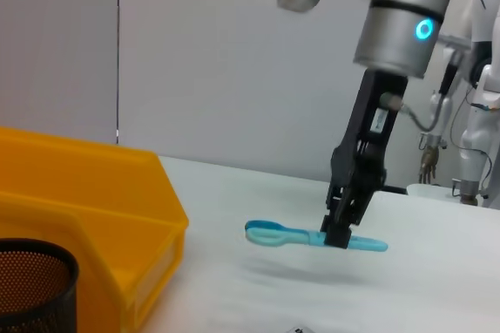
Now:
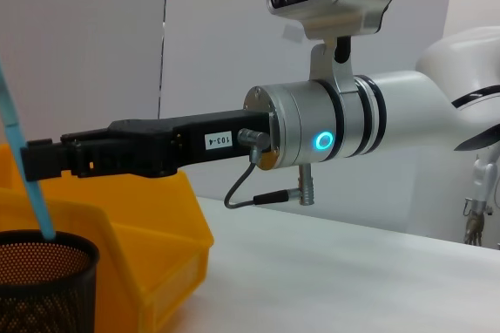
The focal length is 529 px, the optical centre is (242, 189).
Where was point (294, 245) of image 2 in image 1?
[265, 209]
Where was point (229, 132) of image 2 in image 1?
moved
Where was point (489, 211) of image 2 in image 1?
[444, 145]
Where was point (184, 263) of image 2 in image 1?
[161, 252]
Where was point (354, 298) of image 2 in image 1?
[327, 267]
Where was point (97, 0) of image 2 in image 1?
out of view
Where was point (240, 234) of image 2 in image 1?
[210, 200]
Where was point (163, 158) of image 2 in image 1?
moved
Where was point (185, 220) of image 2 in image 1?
[159, 203]
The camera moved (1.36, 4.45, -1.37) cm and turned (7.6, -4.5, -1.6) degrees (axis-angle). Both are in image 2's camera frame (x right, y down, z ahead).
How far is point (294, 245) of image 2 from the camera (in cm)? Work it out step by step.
Same point in image 1: (265, 209)
Lens distortion: small
With the camera's turn undone = (265, 209) rotated by (-7.6, 4.5, 1.6) degrees = (306, 282)
Parallax in y = 282 - 245 = 37 px
Pixels from centre = 282 - 189 = 93 px
Depth = (focal length × move down - pixels from centre × move ahead) / parallax = (529 × 4.45 - 93 × (-1.37)) / 37 = (2354.05 - (-127.41)) / 37 = 2481.46 / 37 = 67.1 cm
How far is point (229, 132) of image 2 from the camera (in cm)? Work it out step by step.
Same point in image 1: it moved, so can't triangulate
Depth ≈ 33.1 cm
